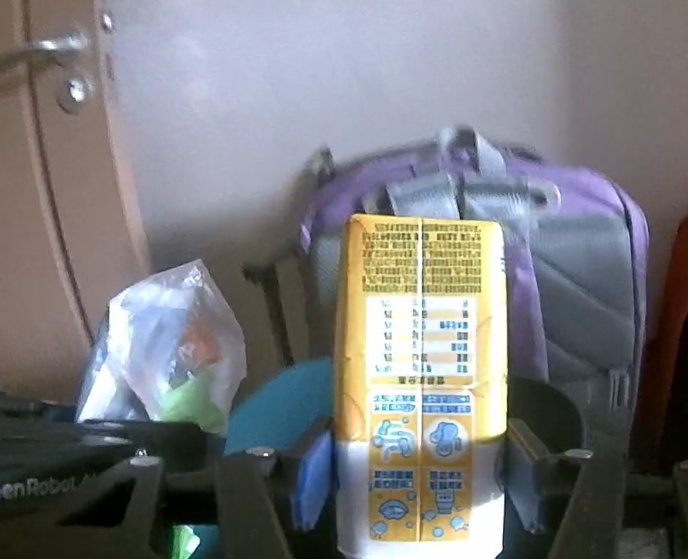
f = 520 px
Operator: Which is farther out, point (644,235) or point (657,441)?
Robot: point (657,441)
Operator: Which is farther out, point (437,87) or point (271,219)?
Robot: point (271,219)
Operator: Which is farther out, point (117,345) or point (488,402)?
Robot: point (117,345)
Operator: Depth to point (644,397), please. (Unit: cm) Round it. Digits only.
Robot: 51
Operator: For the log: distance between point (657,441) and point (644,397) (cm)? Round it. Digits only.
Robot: 5
